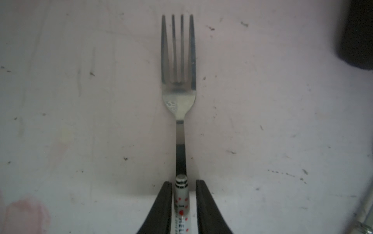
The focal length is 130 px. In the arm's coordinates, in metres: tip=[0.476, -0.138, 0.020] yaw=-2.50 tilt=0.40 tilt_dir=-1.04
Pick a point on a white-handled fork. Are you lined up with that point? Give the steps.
White-handled fork: at (179, 113)
Spot straight below the gripper: (184, 189)
Gap right in the image ≈ -0.004 m
Gap up in the image ≈ 0.052 m
Image right, in the arm's axes = (cos(yaw), sin(yaw)) = (cos(-2.50), sin(-2.50)) = (-0.801, -0.598)
Image up, in the arm's axes = (-sin(yaw), cos(yaw)) = (0.598, -0.801)
Move = gap right · image right + gap up · image up = -0.004 · (-0.801, -0.598) + 0.052 · (0.598, -0.801) = (0.034, -0.039) m
Goal = tip + move = (0.476, -0.138) + (0.034, -0.039) = (0.510, -0.177) m
Length of the move = √(0.034² + (-0.039)²) = 0.052 m
Lined up (within 0.02 m)? 0.052 ≥ 0.02, so no
